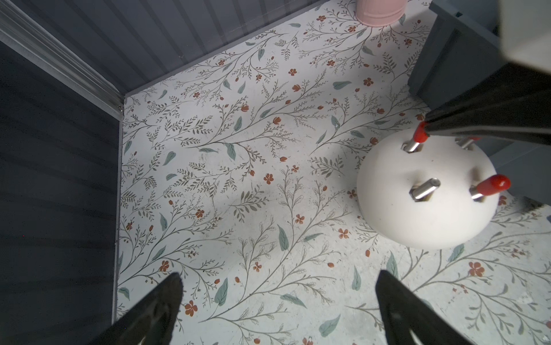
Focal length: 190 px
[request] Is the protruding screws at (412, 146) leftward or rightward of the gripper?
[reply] right
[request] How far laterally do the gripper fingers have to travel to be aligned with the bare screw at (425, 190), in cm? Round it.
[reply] right 12 cm
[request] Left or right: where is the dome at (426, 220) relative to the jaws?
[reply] right
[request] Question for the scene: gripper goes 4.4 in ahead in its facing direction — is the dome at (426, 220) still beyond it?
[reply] no
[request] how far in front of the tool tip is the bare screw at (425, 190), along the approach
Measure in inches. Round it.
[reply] 3 in
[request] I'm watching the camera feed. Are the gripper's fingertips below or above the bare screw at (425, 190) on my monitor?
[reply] below
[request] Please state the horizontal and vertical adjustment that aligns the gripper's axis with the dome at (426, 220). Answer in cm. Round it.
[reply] right 13 cm / down 2 cm
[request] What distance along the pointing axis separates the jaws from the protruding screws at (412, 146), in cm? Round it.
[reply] 10 cm
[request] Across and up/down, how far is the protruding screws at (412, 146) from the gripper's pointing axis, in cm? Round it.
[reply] right 12 cm / up 3 cm
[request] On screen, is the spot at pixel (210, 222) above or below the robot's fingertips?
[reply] above
